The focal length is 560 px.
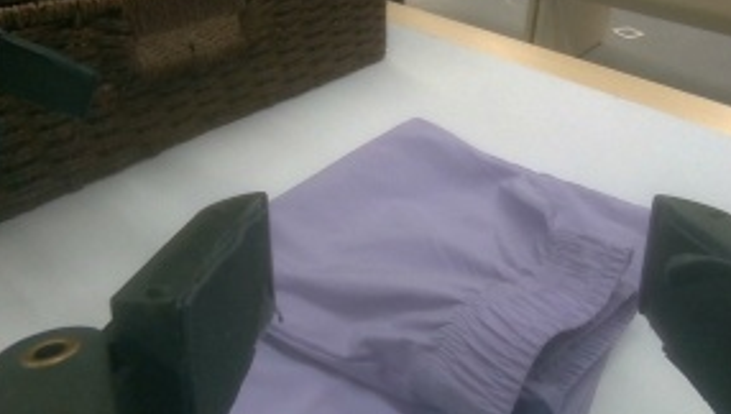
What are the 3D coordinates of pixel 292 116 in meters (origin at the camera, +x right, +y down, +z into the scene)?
(-0.056, -0.071, 0.439)

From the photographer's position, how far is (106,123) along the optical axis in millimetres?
365

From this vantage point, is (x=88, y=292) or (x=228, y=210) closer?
(x=228, y=210)

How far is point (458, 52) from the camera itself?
0.53m

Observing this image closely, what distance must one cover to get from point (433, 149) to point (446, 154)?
0.033ft

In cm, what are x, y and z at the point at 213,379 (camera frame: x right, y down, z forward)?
(-2.0, 2.3, 7.5)

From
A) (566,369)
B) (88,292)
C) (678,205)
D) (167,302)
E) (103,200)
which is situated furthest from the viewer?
(103,200)

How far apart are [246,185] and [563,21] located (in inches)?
71.25

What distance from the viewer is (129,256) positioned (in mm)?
319

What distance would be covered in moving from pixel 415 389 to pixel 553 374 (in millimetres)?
59

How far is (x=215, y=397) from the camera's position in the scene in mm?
76

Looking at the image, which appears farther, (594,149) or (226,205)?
(594,149)

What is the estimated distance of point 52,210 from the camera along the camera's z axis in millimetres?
354

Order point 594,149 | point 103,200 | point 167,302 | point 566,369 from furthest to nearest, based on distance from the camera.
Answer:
point 594,149 → point 103,200 → point 566,369 → point 167,302

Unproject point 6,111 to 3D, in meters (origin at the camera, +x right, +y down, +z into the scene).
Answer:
(-0.200, -0.054, 0.322)

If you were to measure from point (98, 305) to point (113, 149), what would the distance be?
12.6 cm

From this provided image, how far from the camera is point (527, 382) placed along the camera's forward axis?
0.690ft

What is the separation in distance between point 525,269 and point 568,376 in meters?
0.06

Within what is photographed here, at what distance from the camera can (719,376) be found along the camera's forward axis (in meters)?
0.08

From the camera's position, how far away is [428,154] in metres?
0.35

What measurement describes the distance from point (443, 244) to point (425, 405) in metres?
0.08

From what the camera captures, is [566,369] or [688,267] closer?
[688,267]

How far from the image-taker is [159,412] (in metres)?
0.07
